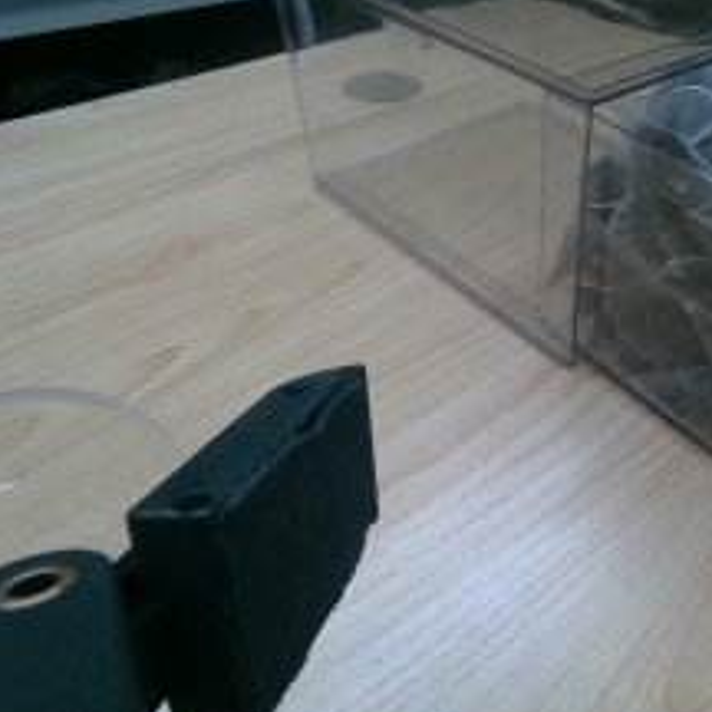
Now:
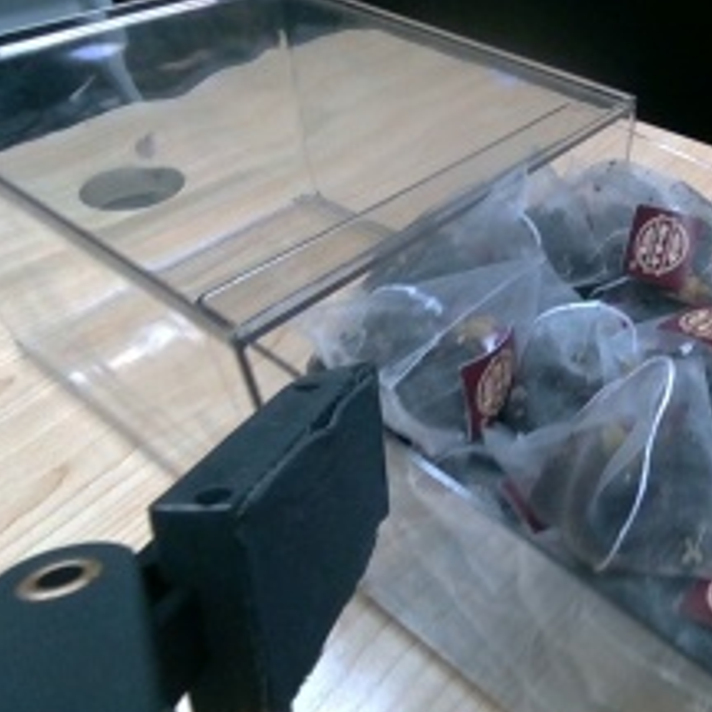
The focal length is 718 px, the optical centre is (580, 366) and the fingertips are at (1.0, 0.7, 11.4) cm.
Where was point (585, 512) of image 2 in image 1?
out of view
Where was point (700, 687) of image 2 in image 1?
out of view
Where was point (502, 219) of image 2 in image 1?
out of view
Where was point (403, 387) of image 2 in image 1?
[700, 146]
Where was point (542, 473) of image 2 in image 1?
out of view
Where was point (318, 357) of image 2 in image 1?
[640, 125]
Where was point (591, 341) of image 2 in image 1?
out of view
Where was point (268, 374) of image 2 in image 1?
[601, 134]
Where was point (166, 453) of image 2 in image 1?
[434, 260]
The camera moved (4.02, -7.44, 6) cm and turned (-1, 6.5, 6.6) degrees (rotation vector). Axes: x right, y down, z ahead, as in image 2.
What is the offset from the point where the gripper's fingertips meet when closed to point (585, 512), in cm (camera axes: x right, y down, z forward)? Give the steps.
In image 1: out of view, so can't triangulate
Estimated depth ≈ 13.4 cm
Right of the camera = (x - centre x) × depth / focal length = (585 - 580) × 13.4 / 718 = 0.1 cm
Down from the camera = (y - centre y) × depth / focal length = (512 - 366) × 13.4 / 718 = 2.7 cm
From the fingertips = (right, down, depth) - fingertips = (0.1, 2.7, 13.4) - (1.0, 0.7, 11.4) = (-0.9, 2.0, 2.0) cm
Between the fingers? no
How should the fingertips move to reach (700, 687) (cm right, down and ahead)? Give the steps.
In image 1: out of view, so can't triangulate
Estimated depth ≈ 12.0 cm
Right of the camera = (x - centre x) × depth / focal length = (700 - 580) × 12.0 / 718 = 2.0 cm
Down from the camera = (y - centre y) × depth / focal length = (687 - 366) × 12.0 / 718 = 5.4 cm
From the fingertips = (right, down, depth) - fingertips = (2.0, 5.4, 12.0) - (1.0, 0.7, 11.4) = (1.0, 4.7, 0.6) cm
Between the fingers? no
